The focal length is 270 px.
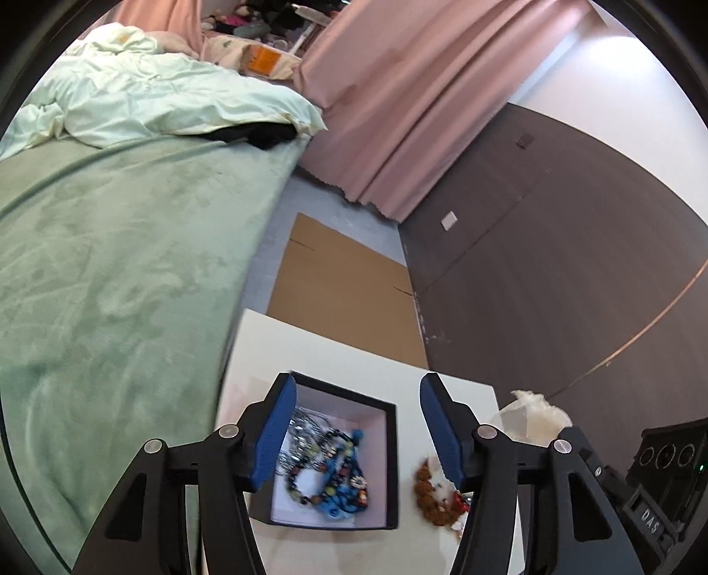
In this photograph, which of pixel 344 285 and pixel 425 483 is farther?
pixel 344 285

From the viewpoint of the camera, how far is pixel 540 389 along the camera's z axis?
63.1 centimetres

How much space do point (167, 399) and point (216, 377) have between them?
0.175 ft

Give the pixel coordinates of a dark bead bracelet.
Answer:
(310, 482)

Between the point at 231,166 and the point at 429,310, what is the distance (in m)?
1.011

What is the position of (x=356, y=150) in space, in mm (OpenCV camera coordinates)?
(-2, -862, 1309)

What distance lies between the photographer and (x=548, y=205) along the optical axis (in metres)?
0.777

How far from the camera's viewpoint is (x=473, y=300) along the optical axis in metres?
0.992

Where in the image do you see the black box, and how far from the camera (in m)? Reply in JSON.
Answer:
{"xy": [392, 465], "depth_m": 0.195}

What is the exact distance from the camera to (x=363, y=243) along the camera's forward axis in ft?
4.559

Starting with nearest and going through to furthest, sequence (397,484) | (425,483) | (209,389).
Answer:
1. (397,484)
2. (209,389)
3. (425,483)

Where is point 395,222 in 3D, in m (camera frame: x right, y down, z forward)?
(0.263, -0.580, 1.764)

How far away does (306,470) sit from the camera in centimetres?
20.1

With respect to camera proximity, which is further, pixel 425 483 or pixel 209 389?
pixel 425 483

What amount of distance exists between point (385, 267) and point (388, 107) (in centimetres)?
85.9

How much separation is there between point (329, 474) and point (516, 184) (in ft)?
4.050

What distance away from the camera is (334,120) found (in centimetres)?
118.2

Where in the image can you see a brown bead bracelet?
(429, 493)

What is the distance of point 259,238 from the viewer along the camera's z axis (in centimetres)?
36.7

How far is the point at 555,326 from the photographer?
655 millimetres
